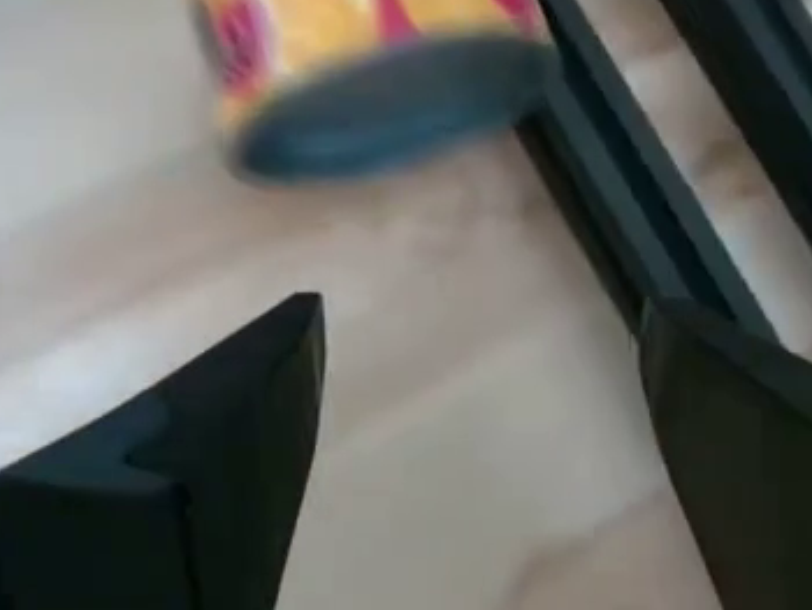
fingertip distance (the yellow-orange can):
5cm
